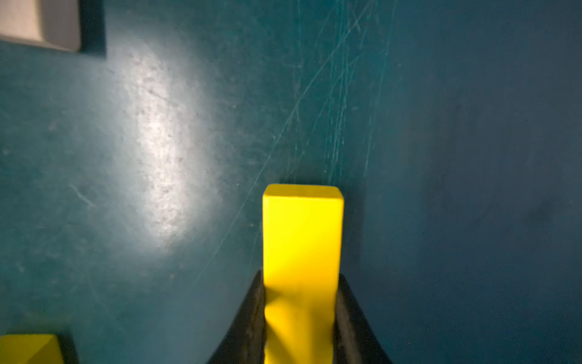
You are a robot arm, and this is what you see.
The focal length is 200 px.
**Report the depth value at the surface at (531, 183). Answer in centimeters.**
approx. 9.4 cm

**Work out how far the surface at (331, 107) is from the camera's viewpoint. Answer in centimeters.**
approx. 8.8 cm

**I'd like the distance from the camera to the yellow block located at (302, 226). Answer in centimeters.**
approx. 7.7 cm

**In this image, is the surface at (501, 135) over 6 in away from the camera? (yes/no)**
no

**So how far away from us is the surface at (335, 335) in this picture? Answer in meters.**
approx. 0.089 m

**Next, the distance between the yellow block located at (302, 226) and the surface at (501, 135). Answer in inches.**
approx. 3.8 in

